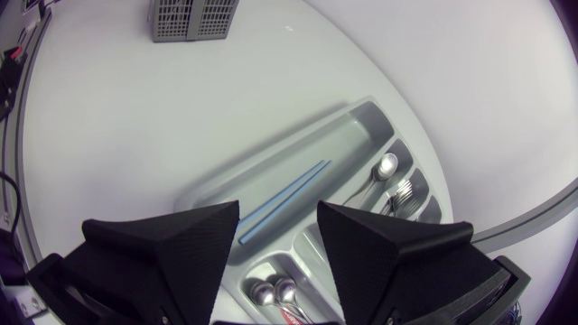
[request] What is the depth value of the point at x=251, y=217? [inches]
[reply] 8.6
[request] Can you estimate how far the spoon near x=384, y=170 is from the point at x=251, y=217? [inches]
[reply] 9.6
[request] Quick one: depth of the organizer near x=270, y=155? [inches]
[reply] 8.5
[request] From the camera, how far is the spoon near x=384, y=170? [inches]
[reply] 12.9
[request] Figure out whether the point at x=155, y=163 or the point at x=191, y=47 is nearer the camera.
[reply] point at x=155, y=163
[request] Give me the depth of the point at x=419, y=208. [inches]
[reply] 11.1
